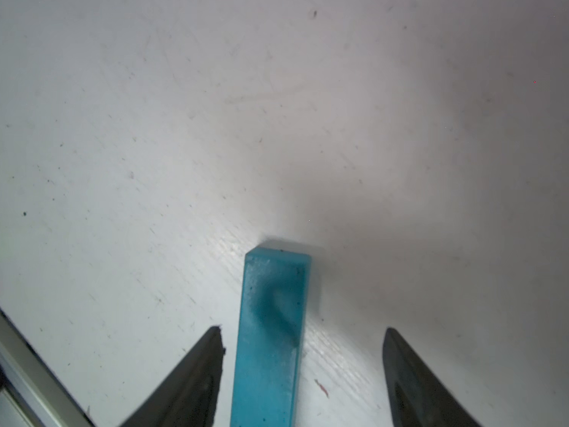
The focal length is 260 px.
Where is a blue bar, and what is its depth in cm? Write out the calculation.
Location: (275, 270)
Edge pixels: (238, 336), (300, 343)
Size in pixels = √((300 - 238)² + (343 - 336)²) = 62 px
Real size ≈ 2.9 cm
Distance = focal length × real size / size in pixels = 260 × 2.9 / 62 = 12.2 cm
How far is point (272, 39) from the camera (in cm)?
12.2
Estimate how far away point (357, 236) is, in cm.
12.0
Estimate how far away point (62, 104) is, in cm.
14.2
